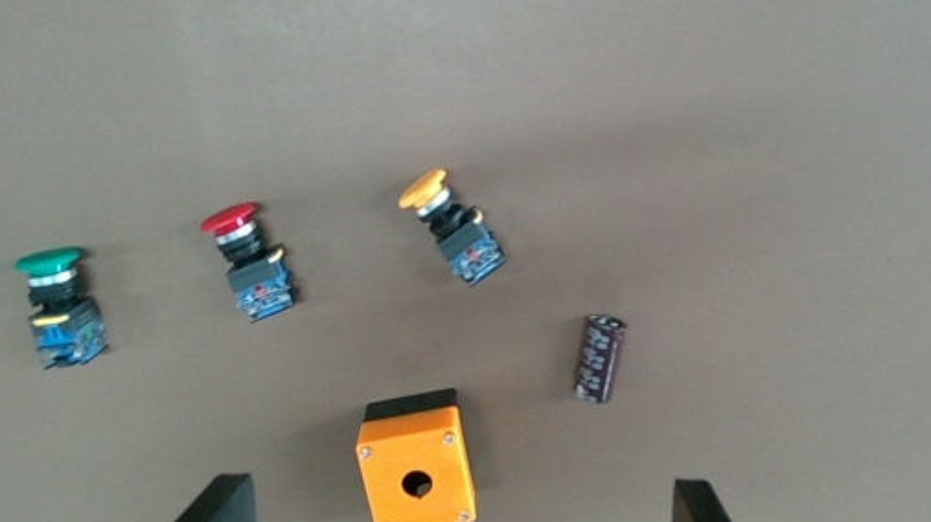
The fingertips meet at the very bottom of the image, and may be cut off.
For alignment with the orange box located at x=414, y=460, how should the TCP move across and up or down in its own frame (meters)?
To line the gripper up with the orange box located at x=414, y=460 in its own frame, it should move 0.058 m left and 0.134 m down.
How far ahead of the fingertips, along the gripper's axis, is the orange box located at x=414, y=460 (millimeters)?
The orange box located at x=414, y=460 lies ahead of the gripper tips, along the gripper axis, by 322 mm.
